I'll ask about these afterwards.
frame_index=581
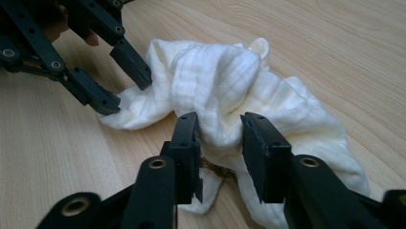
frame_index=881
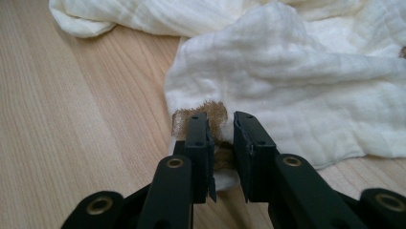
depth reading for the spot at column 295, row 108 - 10.4 cm
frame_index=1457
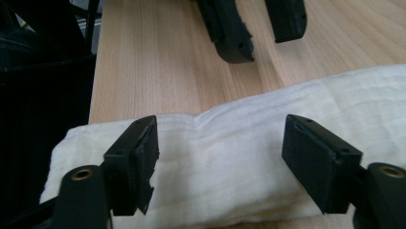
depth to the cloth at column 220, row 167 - 10.6 cm
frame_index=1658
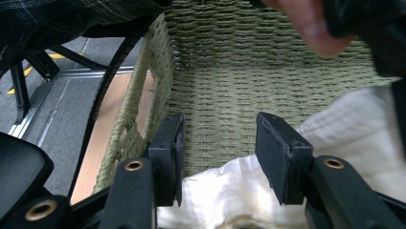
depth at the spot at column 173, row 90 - 30.8 cm
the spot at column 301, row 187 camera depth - 7.2 cm
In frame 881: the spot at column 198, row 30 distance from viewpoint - 13.8 cm
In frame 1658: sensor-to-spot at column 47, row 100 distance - 116.6 cm
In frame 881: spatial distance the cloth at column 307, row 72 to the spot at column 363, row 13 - 7.4 cm
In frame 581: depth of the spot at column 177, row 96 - 11.3 cm
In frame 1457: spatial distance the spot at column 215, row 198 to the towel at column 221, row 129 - 3.7 cm
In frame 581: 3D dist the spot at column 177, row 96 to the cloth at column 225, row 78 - 2.8 cm
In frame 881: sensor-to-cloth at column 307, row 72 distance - 11.7 cm
